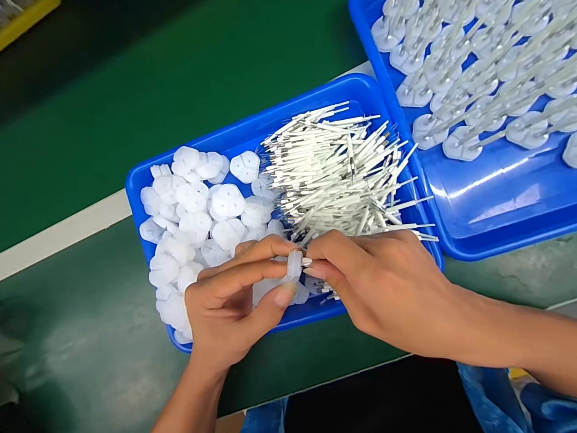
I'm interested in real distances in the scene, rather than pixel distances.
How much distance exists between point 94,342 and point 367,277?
0.439 metres

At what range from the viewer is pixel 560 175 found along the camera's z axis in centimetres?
26.8

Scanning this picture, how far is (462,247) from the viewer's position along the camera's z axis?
280 millimetres

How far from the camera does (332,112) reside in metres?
0.303

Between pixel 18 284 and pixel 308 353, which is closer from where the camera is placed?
pixel 308 353

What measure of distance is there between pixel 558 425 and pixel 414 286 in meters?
0.213

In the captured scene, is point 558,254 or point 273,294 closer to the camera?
point 273,294

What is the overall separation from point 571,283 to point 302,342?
30.5cm

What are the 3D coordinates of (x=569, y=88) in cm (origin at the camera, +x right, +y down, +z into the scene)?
(28.6, -13.0, 25.7)

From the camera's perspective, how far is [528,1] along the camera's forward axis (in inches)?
10.25

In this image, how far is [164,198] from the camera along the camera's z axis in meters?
0.300

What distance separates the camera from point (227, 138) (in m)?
0.329

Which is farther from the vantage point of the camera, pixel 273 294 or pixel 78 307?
pixel 78 307

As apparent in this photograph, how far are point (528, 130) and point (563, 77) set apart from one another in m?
0.061

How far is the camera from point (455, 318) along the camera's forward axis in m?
0.170

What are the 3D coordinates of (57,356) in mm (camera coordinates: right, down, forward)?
(-357, 216, 389)

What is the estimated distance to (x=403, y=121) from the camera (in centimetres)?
27.0

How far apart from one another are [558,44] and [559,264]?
0.227m

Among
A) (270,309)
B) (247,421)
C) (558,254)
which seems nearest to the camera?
(270,309)

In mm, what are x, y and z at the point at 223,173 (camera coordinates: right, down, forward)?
(-83, -55, 321)

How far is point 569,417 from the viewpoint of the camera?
213 millimetres

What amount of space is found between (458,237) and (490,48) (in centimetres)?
20.5

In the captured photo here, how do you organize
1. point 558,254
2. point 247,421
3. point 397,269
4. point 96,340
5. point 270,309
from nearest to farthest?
point 397,269, point 270,309, point 558,254, point 247,421, point 96,340
